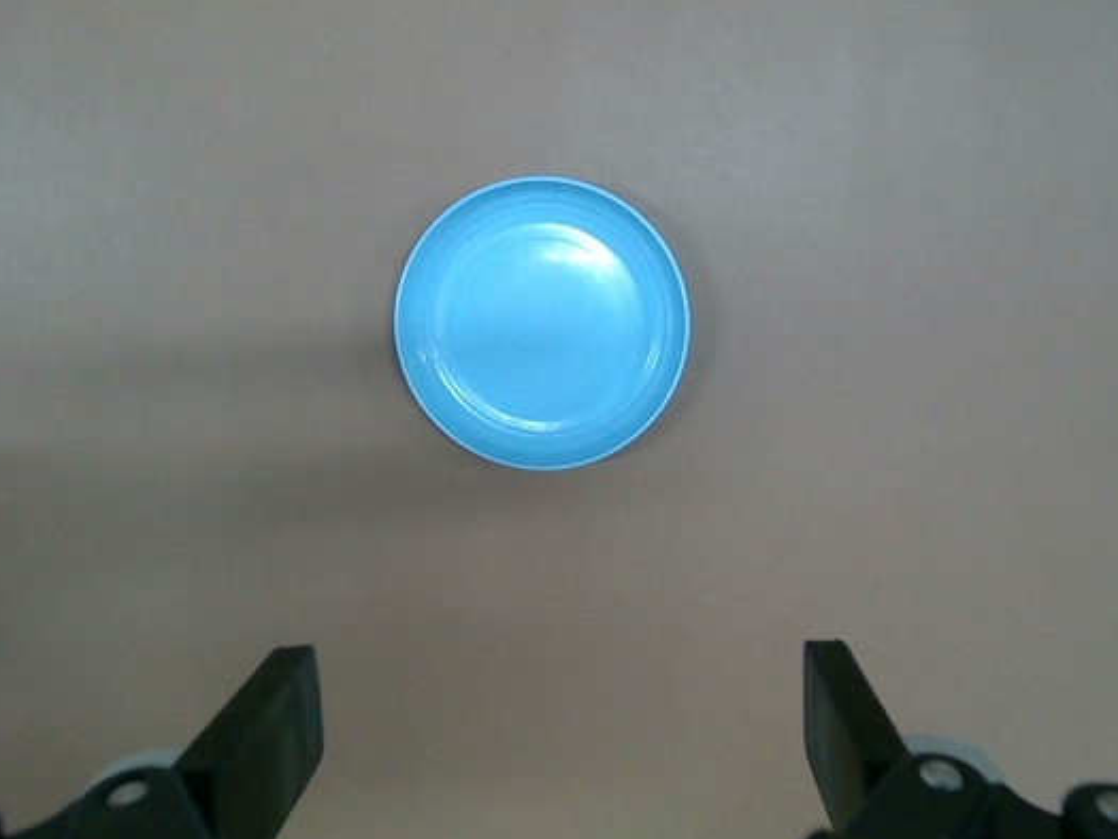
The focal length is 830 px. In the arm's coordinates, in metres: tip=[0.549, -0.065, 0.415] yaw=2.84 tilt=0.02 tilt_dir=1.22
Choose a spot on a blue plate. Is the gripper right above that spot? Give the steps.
Blue plate: pixel (539, 299)
Going straight down, the gripper lands at: (597, 357)
Offset right in the image ≈ -0.038 m
Offset up in the image ≈ 0.041 m
Image right, in the arm's axes = (cos(yaw), sin(yaw)) = (cos(2.84), sin(2.84)) = (-0.955, 0.297)
Image up, in the arm's axes = (-sin(yaw), cos(yaw)) = (-0.297, -0.955)
Move = offset right * image right + offset up * image up = -0.038 * (-0.955, 0.297) + 0.041 * (-0.297, -0.955) = (0.024, -0.050) m
Goal = tip + move = (0.549, -0.065) + (0.024, -0.050) = (0.573, -0.115) m
Length of the move = sqrt(0.024^2 + (-0.050)^2) = 0.055 m
Lined up (within 0.02 m)? 0.055 >= 0.02, so no
